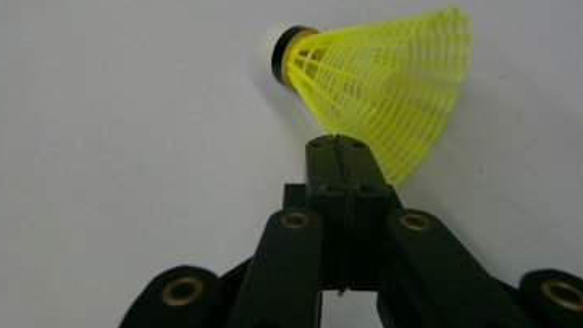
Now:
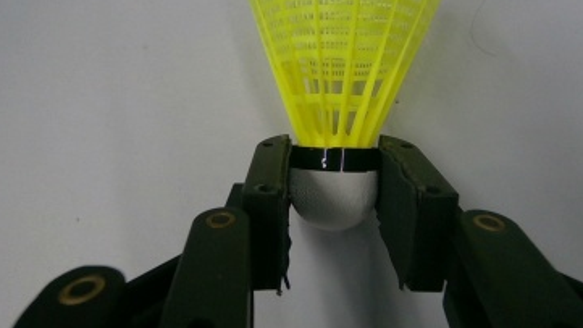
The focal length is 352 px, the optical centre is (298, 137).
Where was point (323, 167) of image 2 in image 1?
out of view
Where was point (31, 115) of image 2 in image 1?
out of view
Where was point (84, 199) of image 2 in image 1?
[53, 25]
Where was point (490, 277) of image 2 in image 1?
on the gripper
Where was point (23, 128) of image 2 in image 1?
out of view
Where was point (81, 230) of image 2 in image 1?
[54, 40]
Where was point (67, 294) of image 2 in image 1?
on the gripper
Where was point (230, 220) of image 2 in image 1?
on the gripper
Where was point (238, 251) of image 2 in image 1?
on the gripper
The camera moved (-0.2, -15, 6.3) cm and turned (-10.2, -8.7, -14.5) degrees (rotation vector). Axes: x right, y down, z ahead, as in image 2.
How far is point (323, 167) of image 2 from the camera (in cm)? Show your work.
Same point in image 1: out of view, so can't triangulate
Depth by eye ≈ 7.7 cm
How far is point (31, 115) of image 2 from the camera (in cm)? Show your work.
Same point in image 1: out of view, so can't triangulate
Depth by eye ≈ 14.8 cm
